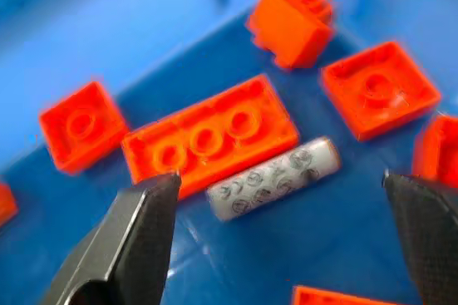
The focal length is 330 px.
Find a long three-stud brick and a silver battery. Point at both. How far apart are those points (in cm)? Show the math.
Long three-stud brick: pixel (212, 139), depth ≈ 13.3 cm
Silver battery: pixel (271, 178), depth ≈ 12.3 cm
Difference in the image plane ≈ 2.7 cm
Depth difference = 13.3 − 12.3 = 1.0 cm
Total distance = √(difference in the image plane² + depth difference²) = √(2.7² + 1.0²) = 2.9 cm
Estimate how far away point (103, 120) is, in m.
0.142
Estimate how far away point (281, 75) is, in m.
0.147
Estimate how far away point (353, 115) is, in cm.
12.5
